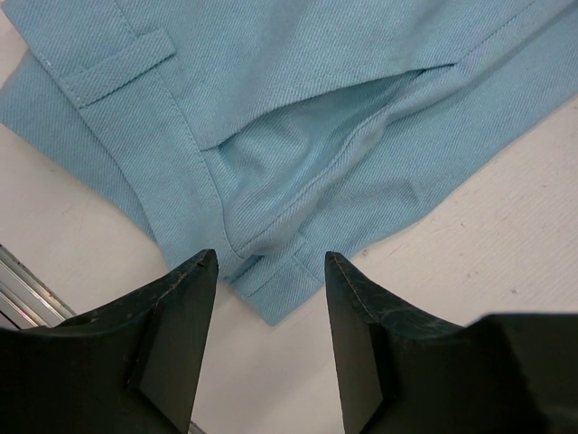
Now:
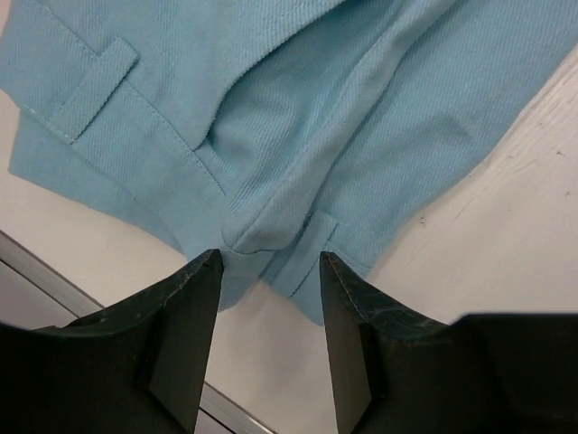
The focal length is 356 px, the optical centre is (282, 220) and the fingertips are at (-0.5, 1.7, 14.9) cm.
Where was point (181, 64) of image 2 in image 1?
[214, 73]
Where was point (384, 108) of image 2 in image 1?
[364, 162]
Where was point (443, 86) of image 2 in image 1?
[409, 159]
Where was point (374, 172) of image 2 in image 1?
[343, 208]
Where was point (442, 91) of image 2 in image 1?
[407, 163]
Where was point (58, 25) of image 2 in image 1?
out of view
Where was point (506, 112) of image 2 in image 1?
[443, 190]
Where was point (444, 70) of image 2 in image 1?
[411, 148]
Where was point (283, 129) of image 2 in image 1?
[294, 157]
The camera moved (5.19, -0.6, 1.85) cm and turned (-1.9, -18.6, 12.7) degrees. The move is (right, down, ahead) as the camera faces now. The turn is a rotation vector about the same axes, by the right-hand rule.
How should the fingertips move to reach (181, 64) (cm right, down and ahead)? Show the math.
Match in image 1: (214, 73)
Lens distortion: small
Corrected for the turn = (214, 73) rotated by (1.9, 18.6, -12.7) degrees = (298, 68)
Parallax in x = 298 − 181 = 117 px
Pixels from centre = 298 − 282 = 16 px
Depth = (focal length × move right − pixels from centre × move ahead) / parallax = (356 × 5.19 − 16 × 1.85) / 117 = (1847.64 − 29.6) / 117 = 1818.04 / 117 = 15.5 cm
Right of the camera = (x − centre x) × depth / focal length = (181 − 282) × 15.5 / 356 = -4.4 cm
Down from the camera = (y − centre y) × depth / focal length = (64 − 220) × 15.5 / 356 = -6.8 cm
From the fingertips = (right, down, depth) − fingertips = (-4.4, -6.8, 15.5) − (-0.5, 1.7, 14.9) = (-3.9, -8.5, 0.6) cm
Would the fingertips close on that exact spot? no
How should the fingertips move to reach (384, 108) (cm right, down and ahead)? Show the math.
Match in image 1: (364, 162)
Lens distortion: small
Corrected for the turn = (364, 162) rotated by (1.9, 18.6, -12.7) degrees = (481, 108)
Parallax in x = 481 − 384 = 97 px
Pixels from centre = 481 − 282 = 199 px
Depth = (focal length × move right − pixels from centre × move ahead) / parallax = (356 × 5.19 − 199 × 1.85) / 97 = (1847.64 − 368.15) / 97 = 1479.49 / 97 = 15.3 cm
Right of the camera = (x − centre x) × depth / focal length = (384 − 282) × 15.3 / 356 = 4.4 cm
Down from the camera = (y − centre y) × depth / focal length = (108 − 220) × 15.3 / 356 = -4.8 cm
From the fingertips = (right, down, depth) − fingertips = (4.4, -4.8, 15.3) − (-0.5, 1.7, 14.9) = (4.9, -6.5, 0.4) cm
Would the fingertips close on that exact spot? no
